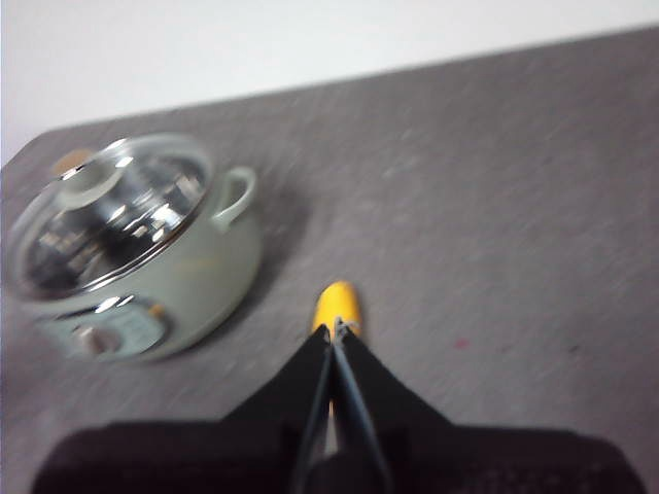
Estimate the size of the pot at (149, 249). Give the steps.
True size ≈ 22.2 cm
Opposite edges: (47, 332), (225, 171)
Size in pixels = sqrt((225 - 47)^2 + (332 - 171)^2) = 240 px
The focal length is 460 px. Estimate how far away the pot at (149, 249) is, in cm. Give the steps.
Depth = focal length * true size / size in pixels = 460 * 22.2 / 240 = 42.5 cm
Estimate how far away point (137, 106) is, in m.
0.936
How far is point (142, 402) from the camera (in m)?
0.465
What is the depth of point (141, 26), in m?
0.800
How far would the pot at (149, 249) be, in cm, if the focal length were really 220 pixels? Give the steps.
Depth = focal length * true size / size in pixels = 220 * 22.2 / 240 = 20.4 cm
